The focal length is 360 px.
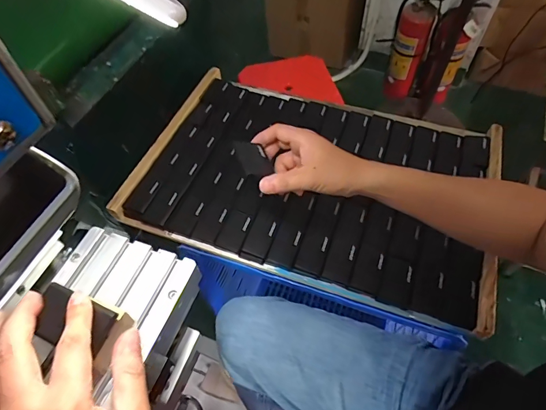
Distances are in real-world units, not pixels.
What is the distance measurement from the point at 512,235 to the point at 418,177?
5.12 inches

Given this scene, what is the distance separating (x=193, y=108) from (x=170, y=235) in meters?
0.281

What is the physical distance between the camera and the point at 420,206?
460mm

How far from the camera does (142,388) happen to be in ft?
0.879

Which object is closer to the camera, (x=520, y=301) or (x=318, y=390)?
(x=318, y=390)

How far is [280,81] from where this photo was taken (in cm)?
112.4

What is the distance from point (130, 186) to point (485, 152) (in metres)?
0.620

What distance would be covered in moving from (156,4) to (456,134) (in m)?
0.641

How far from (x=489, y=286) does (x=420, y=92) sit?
4.633 feet

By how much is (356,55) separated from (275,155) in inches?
59.40

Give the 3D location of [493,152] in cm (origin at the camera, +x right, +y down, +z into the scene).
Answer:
(38.6, -9.2, 64.0)

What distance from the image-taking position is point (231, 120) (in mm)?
723

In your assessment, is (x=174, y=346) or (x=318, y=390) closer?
(x=174, y=346)

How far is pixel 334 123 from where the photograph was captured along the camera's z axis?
71.2 cm

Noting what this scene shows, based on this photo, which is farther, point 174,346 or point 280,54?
point 280,54

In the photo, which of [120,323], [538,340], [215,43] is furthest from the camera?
[215,43]

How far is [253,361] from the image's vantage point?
48.8 cm

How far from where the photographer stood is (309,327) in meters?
0.505

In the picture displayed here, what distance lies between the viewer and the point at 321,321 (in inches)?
20.56

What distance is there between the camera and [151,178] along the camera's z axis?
63.2cm

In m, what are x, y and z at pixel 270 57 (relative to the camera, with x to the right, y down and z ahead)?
(-0.014, -0.786, 1.942)

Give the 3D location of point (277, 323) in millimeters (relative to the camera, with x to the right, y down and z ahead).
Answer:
(6, 162, 502)

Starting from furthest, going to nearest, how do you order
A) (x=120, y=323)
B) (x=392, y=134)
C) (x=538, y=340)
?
(x=538, y=340)
(x=392, y=134)
(x=120, y=323)
